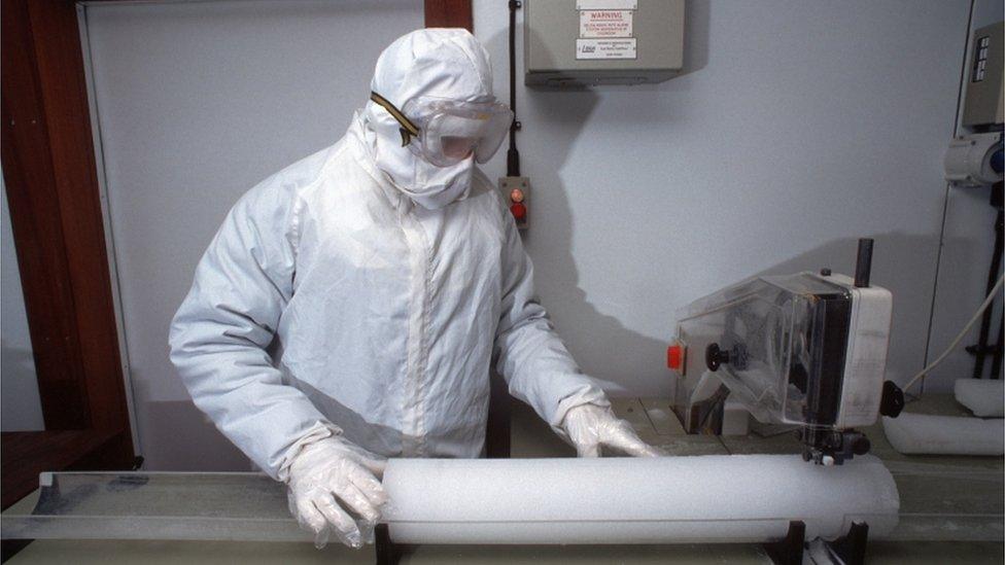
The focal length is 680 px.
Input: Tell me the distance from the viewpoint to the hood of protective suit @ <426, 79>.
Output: 45 inches
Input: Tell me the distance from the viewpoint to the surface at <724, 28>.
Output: 65 inches
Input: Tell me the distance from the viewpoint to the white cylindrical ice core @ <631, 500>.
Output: 38 inches
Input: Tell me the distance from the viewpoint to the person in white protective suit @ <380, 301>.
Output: 49 inches
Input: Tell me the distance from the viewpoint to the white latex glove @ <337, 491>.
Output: 39 inches
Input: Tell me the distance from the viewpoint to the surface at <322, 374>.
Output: 51 inches
